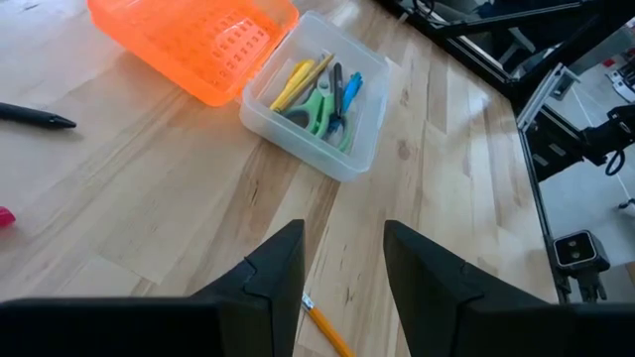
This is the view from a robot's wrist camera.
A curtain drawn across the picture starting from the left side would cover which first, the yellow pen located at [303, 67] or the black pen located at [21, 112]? the black pen
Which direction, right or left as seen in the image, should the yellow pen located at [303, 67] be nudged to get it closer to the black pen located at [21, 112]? left
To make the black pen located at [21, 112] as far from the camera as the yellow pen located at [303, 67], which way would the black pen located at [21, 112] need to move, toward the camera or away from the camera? away from the camera
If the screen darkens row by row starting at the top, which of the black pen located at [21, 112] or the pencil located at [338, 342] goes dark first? the black pen
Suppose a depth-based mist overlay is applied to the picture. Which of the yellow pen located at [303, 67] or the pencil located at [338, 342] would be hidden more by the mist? the yellow pen
